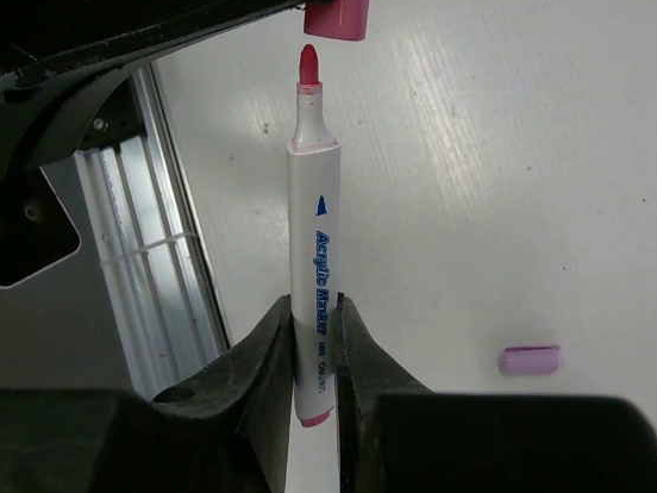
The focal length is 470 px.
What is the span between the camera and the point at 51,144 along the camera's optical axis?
0.476 ft

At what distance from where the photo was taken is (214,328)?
1.367 feet

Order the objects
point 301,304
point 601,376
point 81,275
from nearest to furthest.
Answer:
point 301,304 → point 601,376 → point 81,275

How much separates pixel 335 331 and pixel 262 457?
0.148 ft

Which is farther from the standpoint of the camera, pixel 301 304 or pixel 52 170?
pixel 52 170

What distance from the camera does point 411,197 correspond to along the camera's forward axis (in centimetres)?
38.9

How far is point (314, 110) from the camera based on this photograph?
0.10 m

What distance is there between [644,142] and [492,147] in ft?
0.37

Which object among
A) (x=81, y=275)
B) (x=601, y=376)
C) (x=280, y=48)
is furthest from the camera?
(x=81, y=275)

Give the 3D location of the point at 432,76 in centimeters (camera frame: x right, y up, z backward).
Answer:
(8.7, 14.2, -39.1)

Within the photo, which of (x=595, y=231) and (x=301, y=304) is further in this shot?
(x=595, y=231)

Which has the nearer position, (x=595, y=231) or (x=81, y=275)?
(x=595, y=231)

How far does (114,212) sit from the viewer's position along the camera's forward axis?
0.44 meters

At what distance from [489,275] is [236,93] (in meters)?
0.27

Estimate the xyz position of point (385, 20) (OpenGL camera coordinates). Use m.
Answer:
(0.049, 0.194, -0.401)

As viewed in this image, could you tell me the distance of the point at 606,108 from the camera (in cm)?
36.3

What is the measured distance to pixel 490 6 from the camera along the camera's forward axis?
0.38 m

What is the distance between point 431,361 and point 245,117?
26.6cm

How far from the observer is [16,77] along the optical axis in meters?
0.10

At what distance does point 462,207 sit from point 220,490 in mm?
349

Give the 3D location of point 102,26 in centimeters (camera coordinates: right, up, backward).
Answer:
(-4.7, 4.6, -9.8)

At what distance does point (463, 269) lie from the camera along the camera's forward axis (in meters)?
0.38

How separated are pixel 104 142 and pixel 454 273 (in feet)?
1.11
